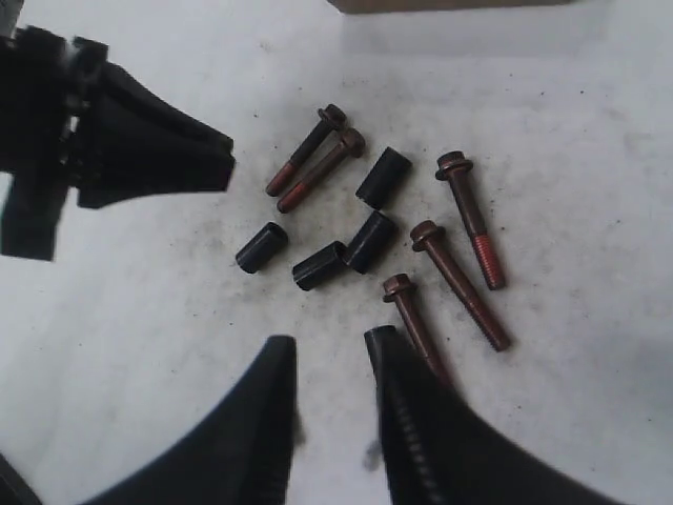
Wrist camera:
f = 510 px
Input: Relative to the bolt at (415, 327), how far back does pixel (338, 172) sit? Tell me briefly.
Output: 6.1 cm, approximately.
Input: What's the camera's distance to pixel (158, 156)? Tell me briefly.
Output: I'd say 25.0 cm.
Input: Camera-to-pixel (38, 136) range? Tell me briefly.
Output: Looks like 21.5 cm.
Input: Is distance camera to pixel (273, 431) smaller than 6 cm? Return a boolean.
Output: False
Input: Judge whether pixel (168, 96) lies more than 20 cm away from the camera. Return a boolean.
Output: True
